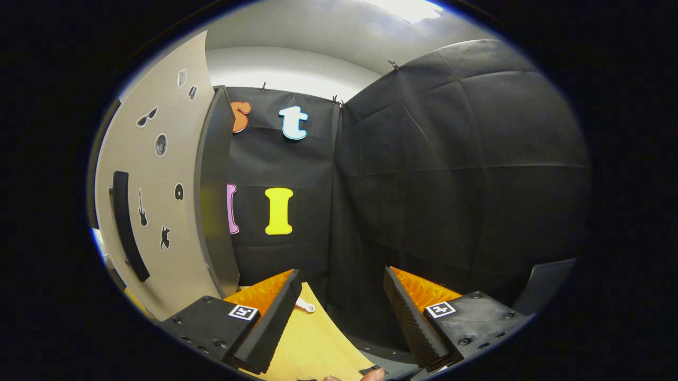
the camera and the surface at (389, 258) more than 40 cm apart?
Yes.

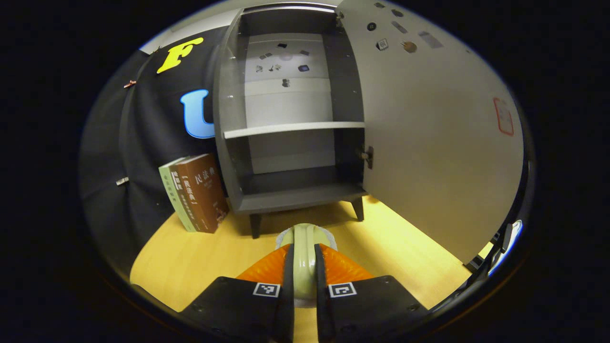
the camera and the surface at (249, 158) more than 20 cm apart?
Yes.

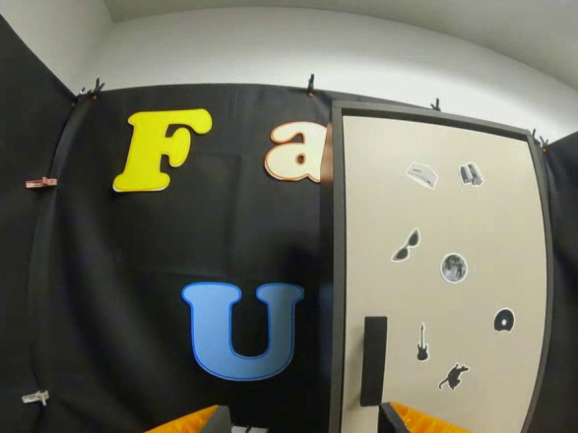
the camera and the surface at (566, 311) more than 200 cm apart?
No.

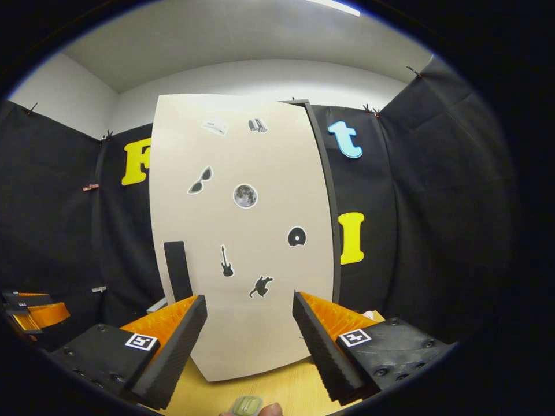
the camera and the surface at (273, 179) more than 20 cm apart?
Yes.

